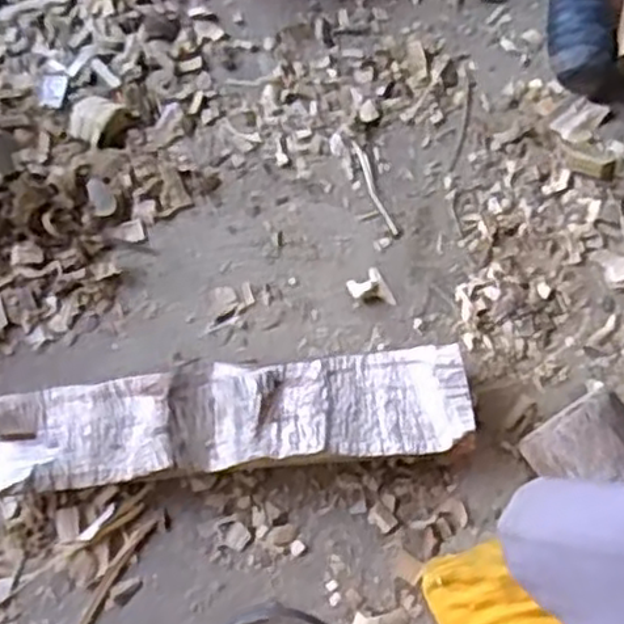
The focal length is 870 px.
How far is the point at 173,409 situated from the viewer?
1.828 ft

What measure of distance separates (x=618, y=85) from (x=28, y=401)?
0.468m

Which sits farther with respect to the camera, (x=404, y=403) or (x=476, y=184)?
(x=476, y=184)

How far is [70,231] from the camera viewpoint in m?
0.631

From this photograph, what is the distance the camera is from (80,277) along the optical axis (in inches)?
24.70

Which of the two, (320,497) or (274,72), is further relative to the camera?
(274,72)

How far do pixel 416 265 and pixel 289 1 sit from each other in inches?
9.11

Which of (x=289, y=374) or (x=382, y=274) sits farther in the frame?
(x=382, y=274)

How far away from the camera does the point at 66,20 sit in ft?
2.199

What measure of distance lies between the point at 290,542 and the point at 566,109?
0.367 metres

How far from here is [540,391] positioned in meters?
0.588

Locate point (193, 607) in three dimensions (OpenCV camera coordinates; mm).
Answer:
(-77, 194, 574)

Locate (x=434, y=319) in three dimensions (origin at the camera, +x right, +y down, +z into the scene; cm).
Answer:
(8.7, 0.5, 60.9)

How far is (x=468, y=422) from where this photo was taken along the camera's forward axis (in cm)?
53.6

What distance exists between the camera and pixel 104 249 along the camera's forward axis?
63.1 centimetres

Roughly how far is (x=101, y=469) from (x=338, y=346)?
0.581 feet

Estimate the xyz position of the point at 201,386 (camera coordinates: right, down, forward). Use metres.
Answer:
(-0.071, 0.048, 0.566)

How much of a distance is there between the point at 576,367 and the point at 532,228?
10.3cm

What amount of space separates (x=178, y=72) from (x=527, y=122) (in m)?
0.262

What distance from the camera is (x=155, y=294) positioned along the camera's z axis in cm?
62.5

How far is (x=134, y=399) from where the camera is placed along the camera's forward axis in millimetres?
561
